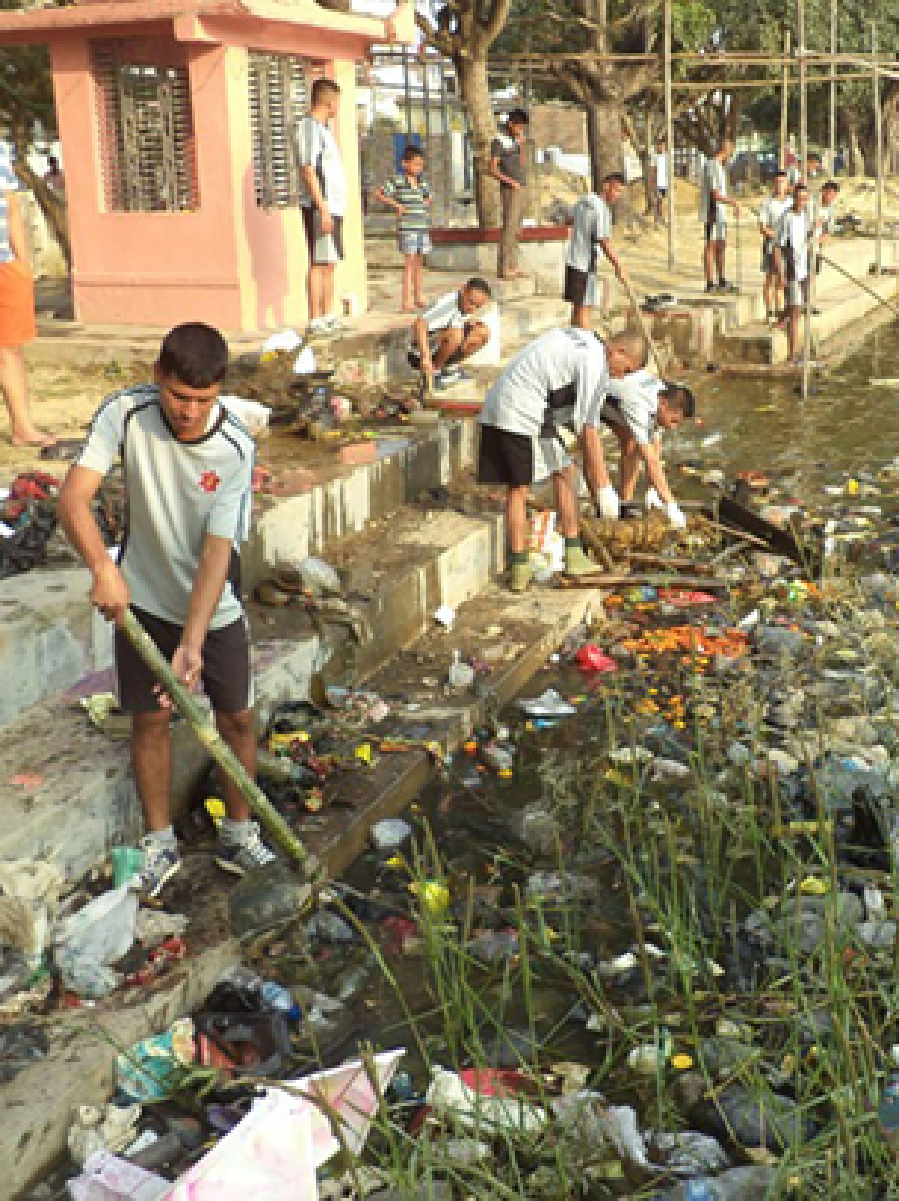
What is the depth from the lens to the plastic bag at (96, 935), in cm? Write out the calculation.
Edges: (128, 885), (81, 998)
Real span across the view ≈ 30.0 cm
Span in the image = sqrt((128 - 81)^2 + (998 - 885)^2) = 122 px
Focal length ≈ 1360 px
Depth = focal length * real span / span in the image = 1360 * 30.0 / 122 = 334.4 cm
